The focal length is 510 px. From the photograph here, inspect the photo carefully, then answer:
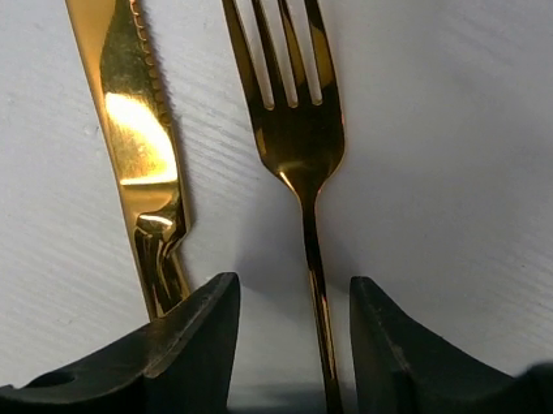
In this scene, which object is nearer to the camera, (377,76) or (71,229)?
(377,76)

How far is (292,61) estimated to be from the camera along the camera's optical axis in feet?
0.404

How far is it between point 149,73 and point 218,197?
37mm

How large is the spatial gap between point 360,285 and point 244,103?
55mm

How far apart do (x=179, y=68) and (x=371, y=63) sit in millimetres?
47

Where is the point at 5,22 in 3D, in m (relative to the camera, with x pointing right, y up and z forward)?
(-0.067, 0.046, 0.133)

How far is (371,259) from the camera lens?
0.142 meters

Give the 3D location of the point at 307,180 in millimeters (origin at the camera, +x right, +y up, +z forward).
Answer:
(8, 7, 135)

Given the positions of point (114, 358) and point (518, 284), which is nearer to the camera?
point (114, 358)

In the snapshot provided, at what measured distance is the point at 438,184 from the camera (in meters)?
0.129

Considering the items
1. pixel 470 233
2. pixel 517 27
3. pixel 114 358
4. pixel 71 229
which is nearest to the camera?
pixel 114 358

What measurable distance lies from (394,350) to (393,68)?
0.068 metres

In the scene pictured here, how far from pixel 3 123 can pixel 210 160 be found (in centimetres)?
5.9

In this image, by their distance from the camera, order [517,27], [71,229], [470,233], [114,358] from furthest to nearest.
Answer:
[71,229], [470,233], [517,27], [114,358]

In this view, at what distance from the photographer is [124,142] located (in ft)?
0.457

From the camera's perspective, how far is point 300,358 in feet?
0.529

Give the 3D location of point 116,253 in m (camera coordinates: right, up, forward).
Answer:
(-0.048, -0.014, 0.157)

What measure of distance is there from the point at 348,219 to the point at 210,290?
0.042 meters

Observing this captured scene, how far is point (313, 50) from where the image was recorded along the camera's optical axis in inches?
4.77

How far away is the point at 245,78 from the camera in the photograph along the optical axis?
0.126 metres

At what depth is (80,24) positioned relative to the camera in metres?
0.129

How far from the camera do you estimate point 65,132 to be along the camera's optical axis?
0.143m
